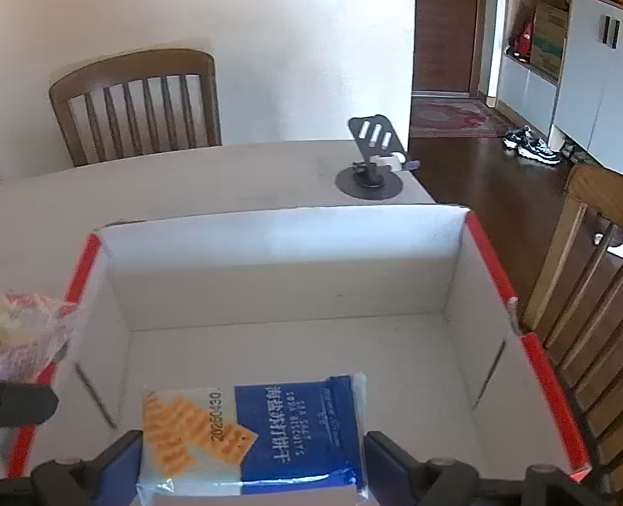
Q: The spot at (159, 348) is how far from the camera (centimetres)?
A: 36.2 cm
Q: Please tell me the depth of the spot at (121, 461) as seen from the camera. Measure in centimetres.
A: 10.1 cm
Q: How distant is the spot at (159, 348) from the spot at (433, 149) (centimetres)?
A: 220.6 cm
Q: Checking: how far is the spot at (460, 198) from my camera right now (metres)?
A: 1.986 m
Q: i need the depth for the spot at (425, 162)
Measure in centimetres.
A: 223.1 cm
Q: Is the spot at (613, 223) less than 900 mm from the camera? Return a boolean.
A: true
